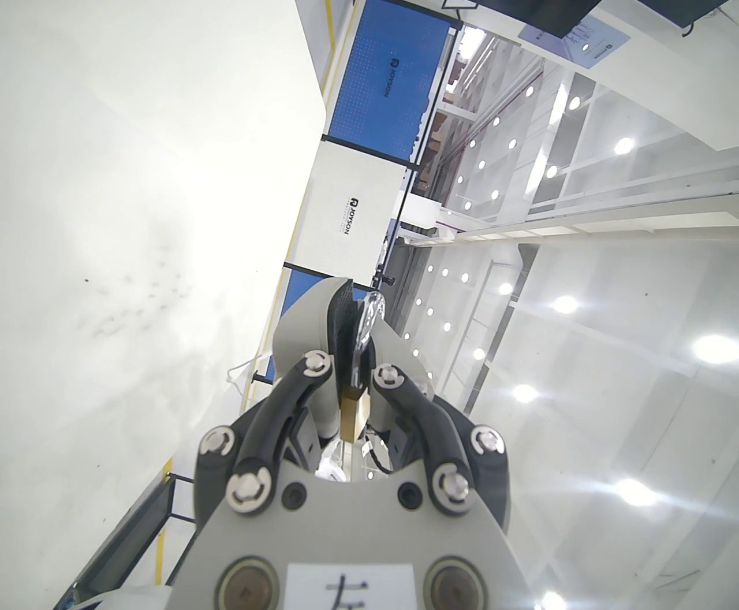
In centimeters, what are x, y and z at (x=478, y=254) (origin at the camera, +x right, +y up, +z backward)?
(310.0, 131.3, -709.3)

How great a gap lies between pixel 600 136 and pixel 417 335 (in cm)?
615.1

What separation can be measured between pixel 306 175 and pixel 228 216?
32.7 centimetres

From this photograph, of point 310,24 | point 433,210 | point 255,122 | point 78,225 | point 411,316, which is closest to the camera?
point 78,225

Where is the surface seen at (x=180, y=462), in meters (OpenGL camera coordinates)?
(-1.366, -1.200, -2.028)

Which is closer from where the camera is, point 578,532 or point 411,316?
point 578,532

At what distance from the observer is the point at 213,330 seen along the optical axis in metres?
0.38

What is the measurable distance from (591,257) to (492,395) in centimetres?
345.2

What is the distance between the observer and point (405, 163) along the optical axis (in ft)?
9.52

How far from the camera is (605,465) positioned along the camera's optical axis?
3986mm

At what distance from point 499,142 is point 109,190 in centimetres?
825.5

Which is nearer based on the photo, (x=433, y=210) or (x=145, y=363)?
(x=145, y=363)

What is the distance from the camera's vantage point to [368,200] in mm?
3037

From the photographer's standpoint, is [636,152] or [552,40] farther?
[636,152]

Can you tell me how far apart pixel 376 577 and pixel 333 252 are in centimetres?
325.5

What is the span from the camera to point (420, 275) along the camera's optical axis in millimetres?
8635

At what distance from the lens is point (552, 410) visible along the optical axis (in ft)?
16.29

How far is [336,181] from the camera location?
118.16 inches

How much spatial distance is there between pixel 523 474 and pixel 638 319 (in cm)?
350.0

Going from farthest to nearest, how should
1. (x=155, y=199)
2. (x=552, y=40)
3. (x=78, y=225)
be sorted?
(x=552, y=40)
(x=155, y=199)
(x=78, y=225)

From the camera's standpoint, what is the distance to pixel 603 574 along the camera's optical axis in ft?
11.81

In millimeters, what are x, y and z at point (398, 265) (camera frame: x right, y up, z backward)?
(1213, 1237, -8598)

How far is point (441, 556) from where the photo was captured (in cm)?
5.1
